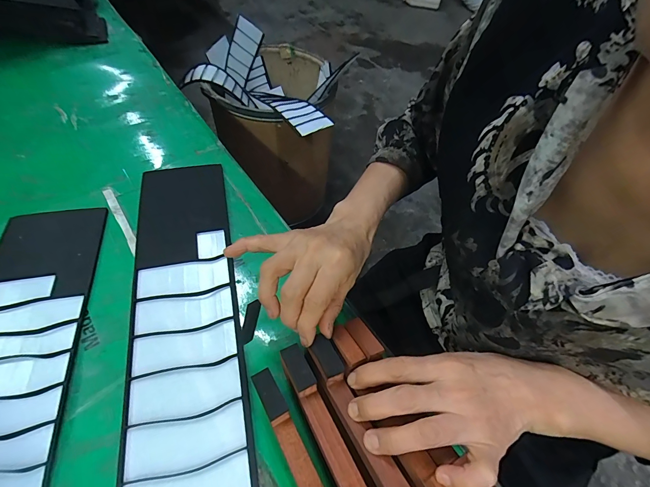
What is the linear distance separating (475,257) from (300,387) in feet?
0.527

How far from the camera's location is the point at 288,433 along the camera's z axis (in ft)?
0.744

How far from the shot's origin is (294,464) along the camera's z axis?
0.701 ft

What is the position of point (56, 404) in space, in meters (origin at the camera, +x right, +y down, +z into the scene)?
(-0.217, 0.130, 0.261)

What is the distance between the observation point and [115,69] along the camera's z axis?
0.575m

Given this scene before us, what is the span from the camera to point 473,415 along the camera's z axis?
21.0cm

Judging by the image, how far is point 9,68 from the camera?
545 mm

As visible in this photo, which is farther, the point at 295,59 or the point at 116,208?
the point at 295,59

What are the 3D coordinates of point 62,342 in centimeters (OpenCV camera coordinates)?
(-23.4, 8.8, 28.8)

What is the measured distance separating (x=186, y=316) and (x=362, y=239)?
18.8 centimetres

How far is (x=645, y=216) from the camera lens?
0.172 meters

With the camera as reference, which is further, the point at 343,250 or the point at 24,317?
the point at 24,317

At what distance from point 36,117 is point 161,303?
0.390 meters

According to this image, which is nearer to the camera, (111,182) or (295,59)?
(111,182)

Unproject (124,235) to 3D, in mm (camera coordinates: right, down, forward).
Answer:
(-224, -8, 361)

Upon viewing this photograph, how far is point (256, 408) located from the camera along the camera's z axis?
27.4 cm

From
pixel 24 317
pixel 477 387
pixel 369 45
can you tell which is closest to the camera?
pixel 477 387

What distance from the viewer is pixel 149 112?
19.50 inches

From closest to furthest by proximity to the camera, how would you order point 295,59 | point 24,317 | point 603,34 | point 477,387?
point 603,34, point 477,387, point 24,317, point 295,59

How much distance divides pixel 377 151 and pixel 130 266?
298 mm

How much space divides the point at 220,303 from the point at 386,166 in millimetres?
227

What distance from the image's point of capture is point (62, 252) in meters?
0.341

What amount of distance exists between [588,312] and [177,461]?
30.1 centimetres
